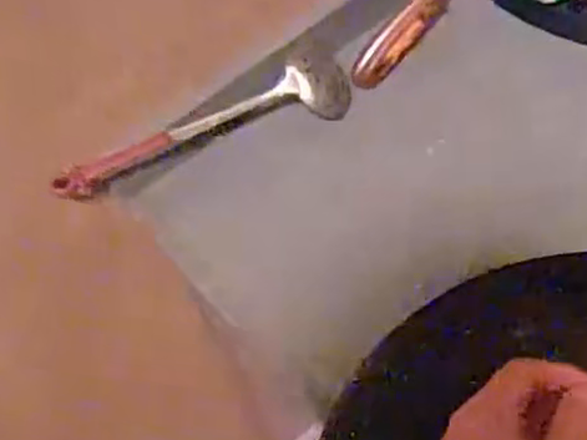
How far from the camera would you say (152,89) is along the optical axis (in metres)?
0.61

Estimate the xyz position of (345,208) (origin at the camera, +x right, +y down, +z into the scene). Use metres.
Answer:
(0.047, -0.010, 0.739)

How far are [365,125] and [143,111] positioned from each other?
0.21 meters

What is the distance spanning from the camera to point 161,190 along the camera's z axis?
24.78 inches

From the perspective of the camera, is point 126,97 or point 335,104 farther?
point 335,104

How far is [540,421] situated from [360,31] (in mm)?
376

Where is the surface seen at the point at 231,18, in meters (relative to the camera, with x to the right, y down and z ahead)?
(-0.046, -0.153, 0.647)

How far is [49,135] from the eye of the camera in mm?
545

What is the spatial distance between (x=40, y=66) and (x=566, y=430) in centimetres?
37.9

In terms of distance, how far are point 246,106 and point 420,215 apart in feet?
0.67

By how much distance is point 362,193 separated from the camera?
743 mm

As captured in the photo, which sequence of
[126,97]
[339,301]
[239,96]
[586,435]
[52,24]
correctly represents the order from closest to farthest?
[586,435] → [52,24] → [126,97] → [239,96] → [339,301]

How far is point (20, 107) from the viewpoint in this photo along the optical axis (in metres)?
0.53

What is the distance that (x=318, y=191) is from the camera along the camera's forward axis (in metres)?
0.72

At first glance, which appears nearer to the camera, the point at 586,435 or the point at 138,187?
the point at 586,435

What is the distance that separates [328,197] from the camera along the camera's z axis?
0.73 m

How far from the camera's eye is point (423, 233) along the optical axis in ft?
2.54

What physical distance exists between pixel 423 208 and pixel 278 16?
22.2cm

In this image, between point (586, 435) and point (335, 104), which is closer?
point (586, 435)

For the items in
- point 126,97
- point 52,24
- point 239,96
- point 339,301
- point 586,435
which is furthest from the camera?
point 339,301

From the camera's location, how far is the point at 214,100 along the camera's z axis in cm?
65.1

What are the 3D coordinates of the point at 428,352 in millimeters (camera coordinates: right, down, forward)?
(82, 80, 496)

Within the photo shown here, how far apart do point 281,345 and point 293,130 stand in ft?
0.61
